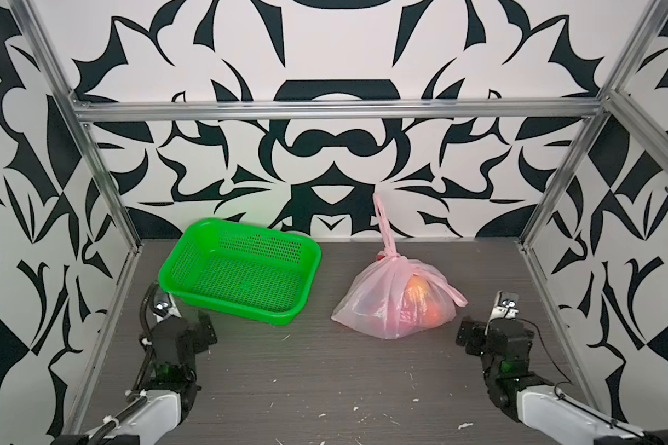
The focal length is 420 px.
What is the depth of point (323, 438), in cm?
87.0
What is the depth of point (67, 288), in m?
0.963
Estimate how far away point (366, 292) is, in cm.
100.4
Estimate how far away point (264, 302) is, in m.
1.092
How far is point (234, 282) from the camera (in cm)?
113.5
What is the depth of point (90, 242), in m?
1.062
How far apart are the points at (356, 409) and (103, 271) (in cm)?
77.1
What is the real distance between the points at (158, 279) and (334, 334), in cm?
45.8
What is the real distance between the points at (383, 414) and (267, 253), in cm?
53.8
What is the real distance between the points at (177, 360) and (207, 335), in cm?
16.6
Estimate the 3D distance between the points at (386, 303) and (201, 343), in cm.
43.0
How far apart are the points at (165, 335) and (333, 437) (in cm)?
41.8
